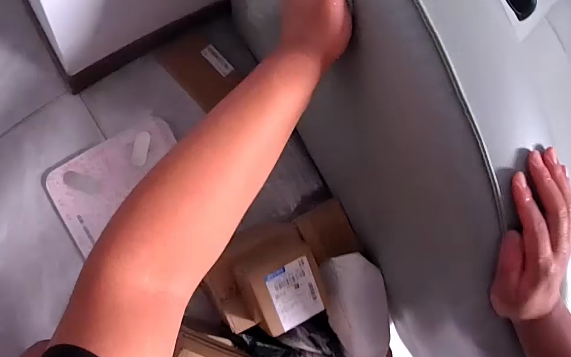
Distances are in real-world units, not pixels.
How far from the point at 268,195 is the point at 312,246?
0.161 metres

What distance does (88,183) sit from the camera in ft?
2.033

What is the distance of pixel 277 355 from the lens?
0.653m

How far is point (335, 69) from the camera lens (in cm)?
37.1

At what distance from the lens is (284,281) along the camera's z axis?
53.0 centimetres

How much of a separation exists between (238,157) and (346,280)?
0.380 m

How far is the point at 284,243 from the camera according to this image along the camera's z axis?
0.608m

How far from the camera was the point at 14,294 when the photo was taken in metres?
0.568

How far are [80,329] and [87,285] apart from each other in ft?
0.130

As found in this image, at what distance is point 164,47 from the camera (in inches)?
28.82

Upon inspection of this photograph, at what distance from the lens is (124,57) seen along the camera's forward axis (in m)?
0.671

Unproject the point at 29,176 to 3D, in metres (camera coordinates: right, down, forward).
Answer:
(-0.498, -0.009, 0.584)

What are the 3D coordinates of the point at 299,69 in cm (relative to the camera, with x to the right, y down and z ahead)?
(1.4, -9.6, 31.1)

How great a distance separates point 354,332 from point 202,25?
0.702 meters

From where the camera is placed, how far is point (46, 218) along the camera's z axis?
0.604m

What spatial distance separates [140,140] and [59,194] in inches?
7.64

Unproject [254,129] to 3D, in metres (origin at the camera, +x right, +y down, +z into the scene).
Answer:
(-0.025, -0.040, 0.298)
